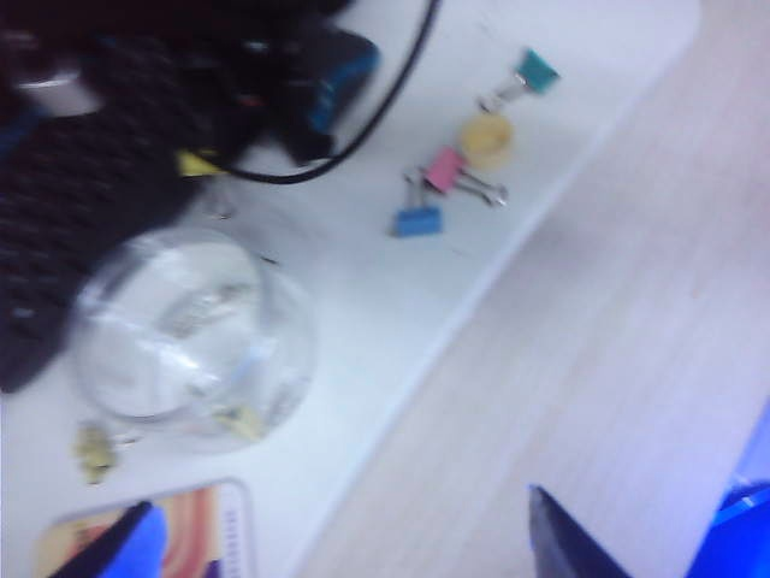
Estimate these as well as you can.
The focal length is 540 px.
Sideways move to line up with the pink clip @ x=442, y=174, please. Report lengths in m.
right: 0.035 meters

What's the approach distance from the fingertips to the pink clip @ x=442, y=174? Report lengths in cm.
around 25.6 centimeters

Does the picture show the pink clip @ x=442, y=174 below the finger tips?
no

